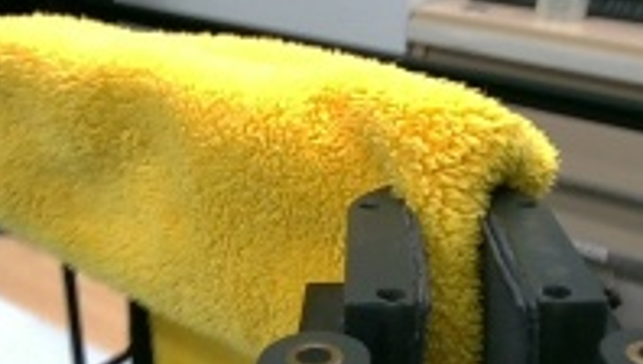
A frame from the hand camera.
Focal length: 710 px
* **the cloth near (228, 183) distance from lens:** 147 millimetres
* **the point at (501, 339) distance from lens:** 83 millimetres
* **the point at (537, 69) distance from lens:** 1334 millimetres
* **the point at (267, 258) distance from lens:** 141 millimetres
* **the point at (222, 300) distance from lens:** 151 millimetres
* **the point at (251, 216) distance from lens:** 145 millimetres
* **distance camera to the point at (199, 307):** 156 millimetres
* **distance the cloth near (228, 183) to the point at (501, 339):** 78 millimetres
